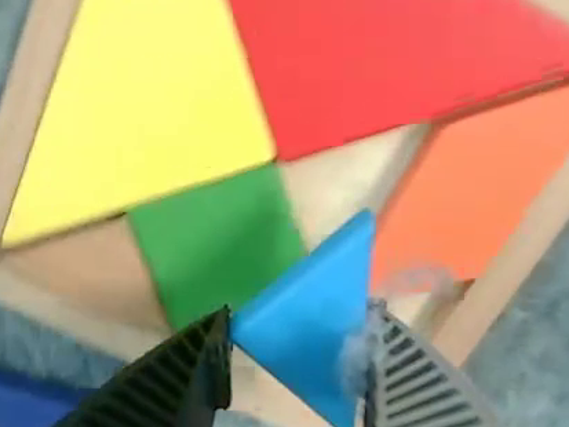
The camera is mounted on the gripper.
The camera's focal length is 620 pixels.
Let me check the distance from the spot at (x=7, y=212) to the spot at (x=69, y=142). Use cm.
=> 2.4 centimetres.
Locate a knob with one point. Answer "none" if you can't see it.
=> none
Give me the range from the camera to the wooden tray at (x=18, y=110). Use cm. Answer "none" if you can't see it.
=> 13.4 centimetres.
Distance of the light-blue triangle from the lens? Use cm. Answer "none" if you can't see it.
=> 11.2 centimetres.
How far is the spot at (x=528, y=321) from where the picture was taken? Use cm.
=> 15.6 centimetres.
